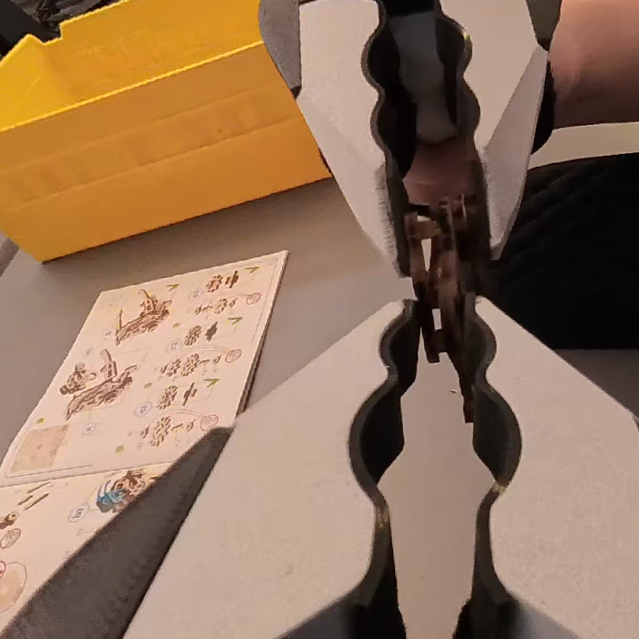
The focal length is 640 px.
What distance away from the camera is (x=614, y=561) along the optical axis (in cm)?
6.7

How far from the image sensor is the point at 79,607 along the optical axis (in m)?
0.075

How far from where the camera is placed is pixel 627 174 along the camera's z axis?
1.010ft

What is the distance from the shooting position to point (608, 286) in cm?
26.4

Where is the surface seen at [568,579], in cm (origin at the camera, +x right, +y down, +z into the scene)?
(2.9, 3.0, 6.6)

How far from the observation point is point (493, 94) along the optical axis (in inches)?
6.34

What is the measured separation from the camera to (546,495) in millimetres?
77

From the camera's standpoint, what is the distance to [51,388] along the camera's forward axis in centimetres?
42.2

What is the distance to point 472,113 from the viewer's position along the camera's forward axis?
16.3cm

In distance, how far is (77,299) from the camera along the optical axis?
49.0 cm
